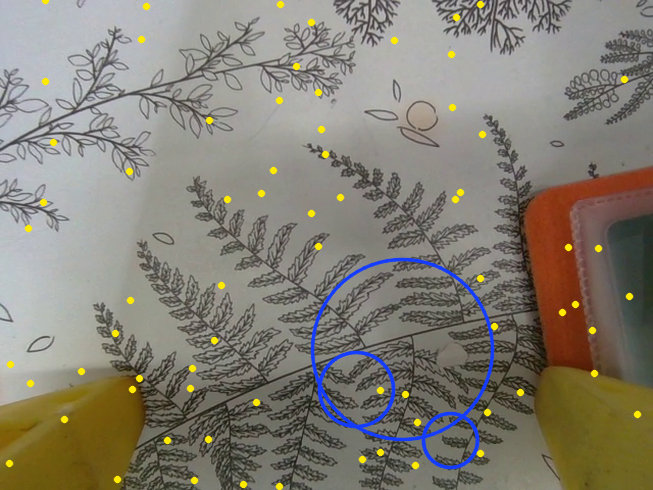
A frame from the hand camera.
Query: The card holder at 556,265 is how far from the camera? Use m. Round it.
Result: 0.09 metres.
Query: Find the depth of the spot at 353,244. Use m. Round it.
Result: 0.10 metres.
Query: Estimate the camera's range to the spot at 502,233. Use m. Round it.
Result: 0.10 metres.
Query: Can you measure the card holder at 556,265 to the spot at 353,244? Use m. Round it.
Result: 0.05 metres.
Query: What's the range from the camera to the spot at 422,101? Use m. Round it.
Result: 0.10 metres.
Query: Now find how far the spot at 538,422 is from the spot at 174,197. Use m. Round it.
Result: 0.10 metres.
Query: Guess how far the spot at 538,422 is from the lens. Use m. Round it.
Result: 0.10 metres.
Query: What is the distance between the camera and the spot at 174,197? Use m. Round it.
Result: 0.09 metres.
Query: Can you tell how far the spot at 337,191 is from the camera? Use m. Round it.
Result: 0.10 metres.
